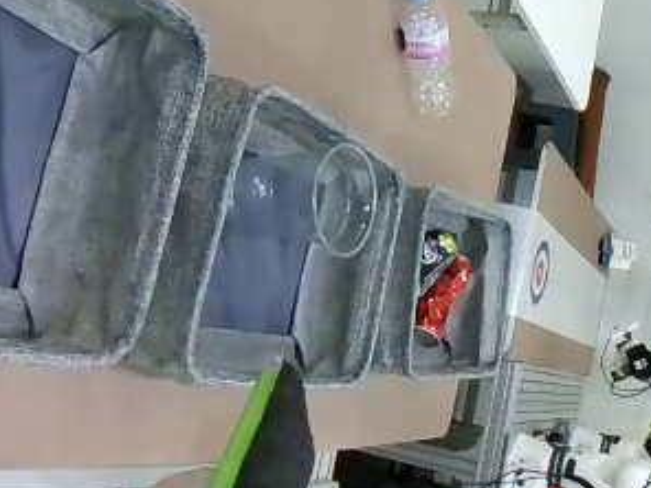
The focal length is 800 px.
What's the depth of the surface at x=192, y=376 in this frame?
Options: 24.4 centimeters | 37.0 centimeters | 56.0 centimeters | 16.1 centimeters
56.0 centimeters
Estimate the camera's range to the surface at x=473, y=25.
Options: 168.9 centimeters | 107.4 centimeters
107.4 centimeters
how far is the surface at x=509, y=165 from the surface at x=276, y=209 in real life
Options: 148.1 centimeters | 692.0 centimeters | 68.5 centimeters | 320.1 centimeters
148.1 centimeters
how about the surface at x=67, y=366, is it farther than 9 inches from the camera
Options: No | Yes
Yes
